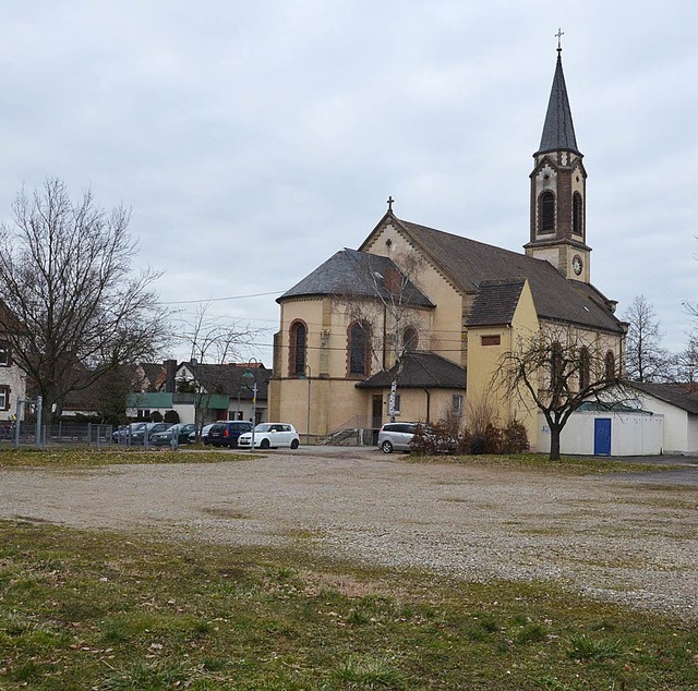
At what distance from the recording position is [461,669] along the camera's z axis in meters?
5.99

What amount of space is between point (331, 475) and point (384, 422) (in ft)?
81.0

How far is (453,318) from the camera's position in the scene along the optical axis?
53.2m

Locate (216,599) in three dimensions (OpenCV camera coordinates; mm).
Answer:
(-1156, 2222, 7875)

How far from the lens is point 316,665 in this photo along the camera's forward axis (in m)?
5.98

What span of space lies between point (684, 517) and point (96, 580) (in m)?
11.7

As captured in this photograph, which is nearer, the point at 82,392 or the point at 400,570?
the point at 400,570

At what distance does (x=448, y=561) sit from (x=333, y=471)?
1741cm

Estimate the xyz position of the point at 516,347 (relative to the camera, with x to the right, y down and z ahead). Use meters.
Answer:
(7.64, 0.07, 41.19)

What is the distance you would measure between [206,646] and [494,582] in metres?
4.02

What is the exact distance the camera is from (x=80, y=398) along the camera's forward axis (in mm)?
71688

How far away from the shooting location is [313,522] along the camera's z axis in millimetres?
14727

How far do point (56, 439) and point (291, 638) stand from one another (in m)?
34.1

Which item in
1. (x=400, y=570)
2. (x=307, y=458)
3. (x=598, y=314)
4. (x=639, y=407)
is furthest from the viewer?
(x=598, y=314)

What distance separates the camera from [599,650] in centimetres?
645

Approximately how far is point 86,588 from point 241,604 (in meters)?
1.52

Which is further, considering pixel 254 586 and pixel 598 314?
pixel 598 314

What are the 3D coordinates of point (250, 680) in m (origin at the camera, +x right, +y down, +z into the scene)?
(-0.61, 2.08, 5.59)

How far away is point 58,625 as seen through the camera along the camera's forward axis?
6.86 meters

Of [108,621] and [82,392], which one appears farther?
[82,392]

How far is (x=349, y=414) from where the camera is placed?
51812 millimetres

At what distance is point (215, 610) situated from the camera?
7441 millimetres

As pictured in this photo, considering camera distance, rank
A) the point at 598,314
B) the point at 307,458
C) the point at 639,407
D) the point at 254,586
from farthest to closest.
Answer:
the point at 598,314 → the point at 639,407 → the point at 307,458 → the point at 254,586
